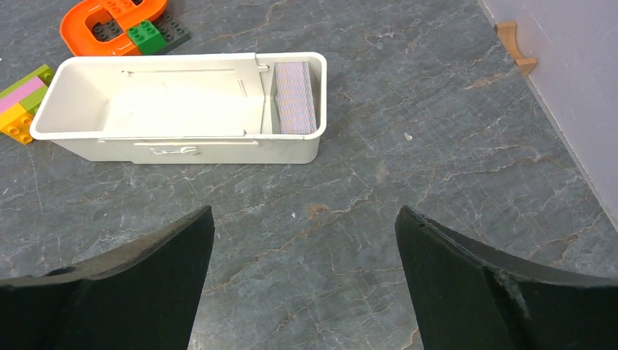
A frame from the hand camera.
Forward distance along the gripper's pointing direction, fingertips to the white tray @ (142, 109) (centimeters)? 20.4 cm
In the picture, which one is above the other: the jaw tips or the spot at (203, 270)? The jaw tips
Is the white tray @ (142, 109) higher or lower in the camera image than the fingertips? Higher
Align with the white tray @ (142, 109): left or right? Left
